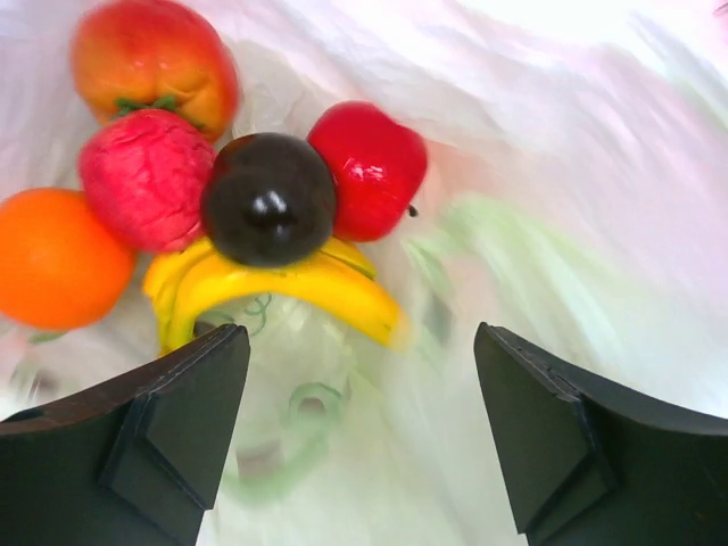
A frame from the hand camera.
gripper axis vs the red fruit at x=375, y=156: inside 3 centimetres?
yes
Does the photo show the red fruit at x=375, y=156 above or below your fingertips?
The red fruit at x=375, y=156 appears above the fingertips in the photo.
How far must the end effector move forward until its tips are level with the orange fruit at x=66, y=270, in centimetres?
6.1 centimetres ahead.
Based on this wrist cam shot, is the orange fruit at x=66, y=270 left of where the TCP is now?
yes
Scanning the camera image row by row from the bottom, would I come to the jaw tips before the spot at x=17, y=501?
No.
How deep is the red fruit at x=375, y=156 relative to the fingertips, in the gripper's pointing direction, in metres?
The red fruit at x=375, y=156 is 0.118 metres ahead.
